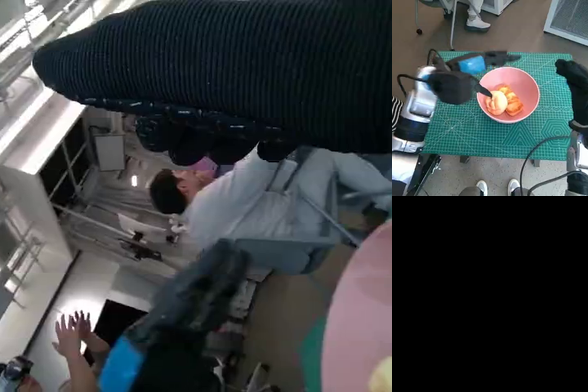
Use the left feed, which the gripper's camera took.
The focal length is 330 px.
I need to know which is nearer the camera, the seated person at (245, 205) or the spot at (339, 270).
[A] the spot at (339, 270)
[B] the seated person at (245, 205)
[B]
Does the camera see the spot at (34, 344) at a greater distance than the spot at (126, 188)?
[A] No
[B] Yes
[A]
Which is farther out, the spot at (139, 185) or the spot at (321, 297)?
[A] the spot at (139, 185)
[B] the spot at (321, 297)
[A]
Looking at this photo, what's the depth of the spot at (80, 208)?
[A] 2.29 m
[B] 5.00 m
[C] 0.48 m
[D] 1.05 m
[B]
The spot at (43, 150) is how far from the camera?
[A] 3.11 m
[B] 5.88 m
[A]
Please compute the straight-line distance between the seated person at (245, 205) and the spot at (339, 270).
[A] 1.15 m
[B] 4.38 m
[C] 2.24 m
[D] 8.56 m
[A]
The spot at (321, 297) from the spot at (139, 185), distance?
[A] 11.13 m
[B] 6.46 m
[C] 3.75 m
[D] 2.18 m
[C]
